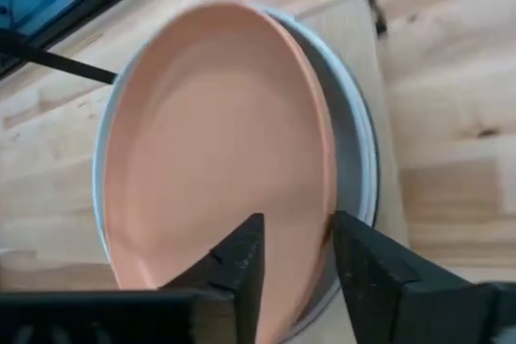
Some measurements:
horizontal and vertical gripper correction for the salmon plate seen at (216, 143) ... 1.7 in left, 0.3 in up
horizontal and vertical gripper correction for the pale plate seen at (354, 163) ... 0.9 in right, 0.6 in up
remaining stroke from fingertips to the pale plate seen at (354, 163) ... 0.9 in
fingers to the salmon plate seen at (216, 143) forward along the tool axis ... 3.2 in
